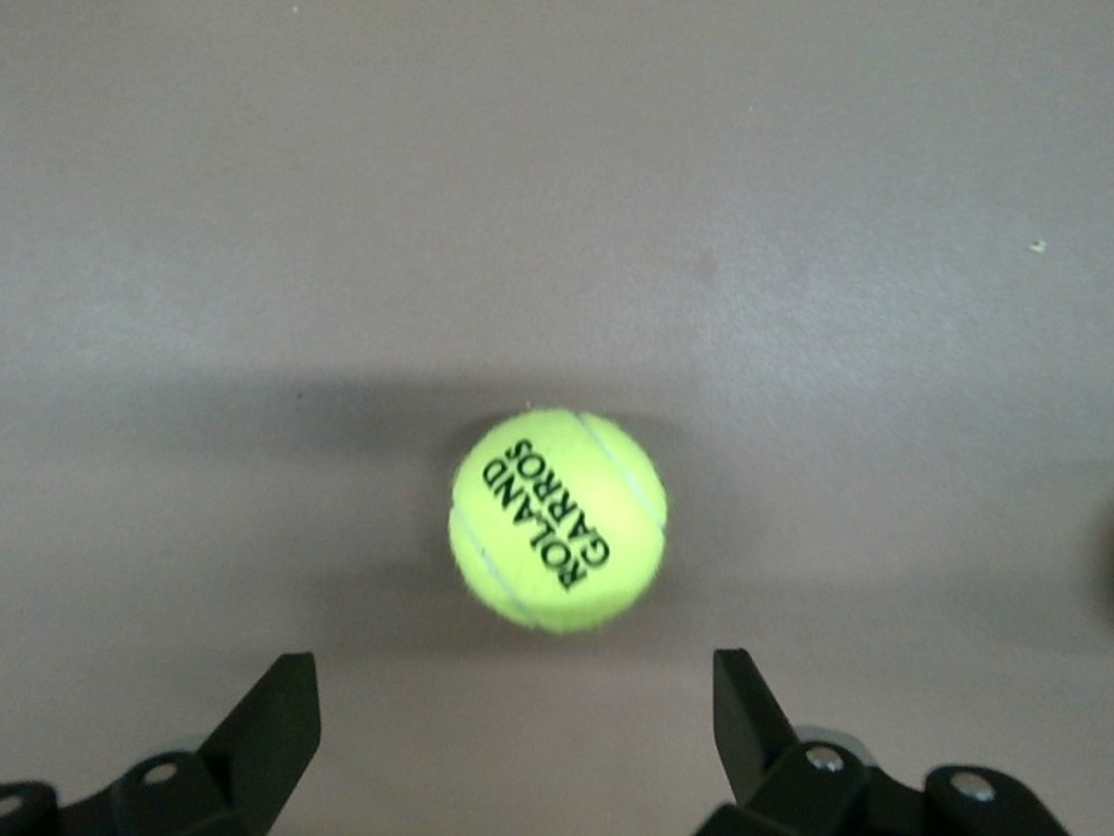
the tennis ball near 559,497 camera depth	19 cm
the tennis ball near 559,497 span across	6 cm
